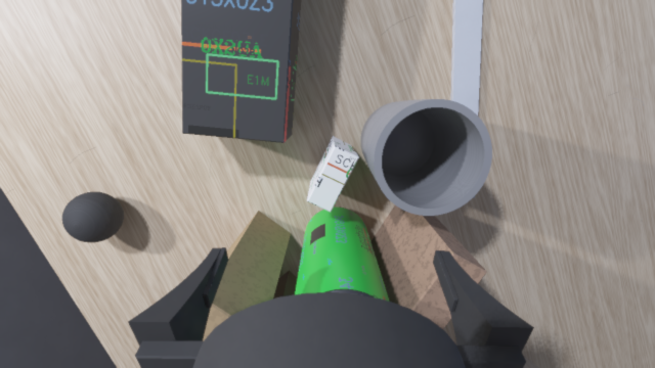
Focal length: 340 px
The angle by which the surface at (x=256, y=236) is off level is 90°.
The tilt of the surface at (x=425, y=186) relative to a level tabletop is 89°.
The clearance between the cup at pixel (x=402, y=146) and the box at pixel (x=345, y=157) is 5 millimeters.
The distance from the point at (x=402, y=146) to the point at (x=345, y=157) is 68 millimeters.
